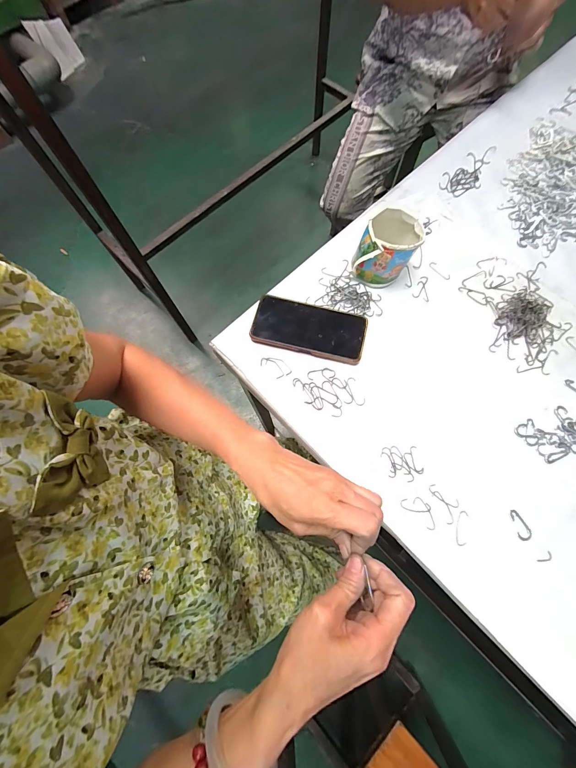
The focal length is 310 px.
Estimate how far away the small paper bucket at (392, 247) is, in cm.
47.6
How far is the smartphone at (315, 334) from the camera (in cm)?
47.1
